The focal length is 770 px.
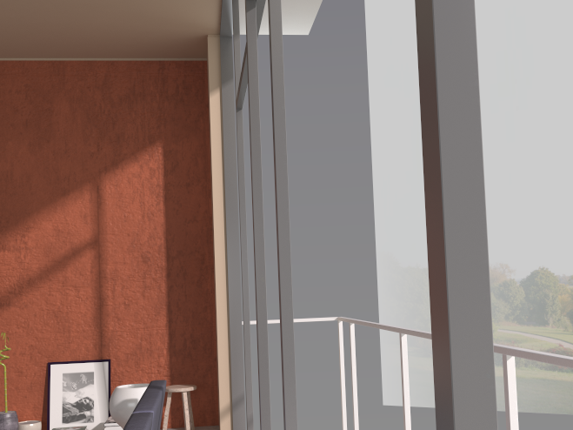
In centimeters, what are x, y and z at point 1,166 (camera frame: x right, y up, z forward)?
(-217, 37, 596)

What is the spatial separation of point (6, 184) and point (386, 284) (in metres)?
18.3

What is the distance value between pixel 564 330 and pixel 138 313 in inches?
667

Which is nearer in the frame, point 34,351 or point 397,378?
point 34,351

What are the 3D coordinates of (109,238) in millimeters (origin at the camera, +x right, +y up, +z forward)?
(-1361, -180, 5993)

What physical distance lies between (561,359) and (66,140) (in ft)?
15.6

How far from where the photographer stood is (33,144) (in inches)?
236

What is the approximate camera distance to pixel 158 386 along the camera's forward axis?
9.37 ft

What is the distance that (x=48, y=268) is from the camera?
19.4ft

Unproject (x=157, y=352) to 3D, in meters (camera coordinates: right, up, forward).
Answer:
(-0.99, -1.06, 5.95)

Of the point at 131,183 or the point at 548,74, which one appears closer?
the point at 131,183

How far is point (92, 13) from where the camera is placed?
5.16 m

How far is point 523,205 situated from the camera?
21190 millimetres

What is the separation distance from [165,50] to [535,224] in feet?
55.6

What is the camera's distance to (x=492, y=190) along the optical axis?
21702 mm

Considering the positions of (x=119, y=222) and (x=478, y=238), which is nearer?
(x=478, y=238)

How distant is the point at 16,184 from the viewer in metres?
5.96

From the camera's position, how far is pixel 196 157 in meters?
6.13

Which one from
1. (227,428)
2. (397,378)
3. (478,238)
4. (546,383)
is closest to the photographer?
(478,238)

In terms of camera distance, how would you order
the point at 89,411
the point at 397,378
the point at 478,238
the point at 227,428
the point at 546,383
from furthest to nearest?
the point at 397,378
the point at 546,383
the point at 89,411
the point at 227,428
the point at 478,238

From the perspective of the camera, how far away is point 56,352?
5866 mm

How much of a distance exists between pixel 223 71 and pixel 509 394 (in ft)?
12.2

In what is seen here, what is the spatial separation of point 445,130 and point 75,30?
5260 mm
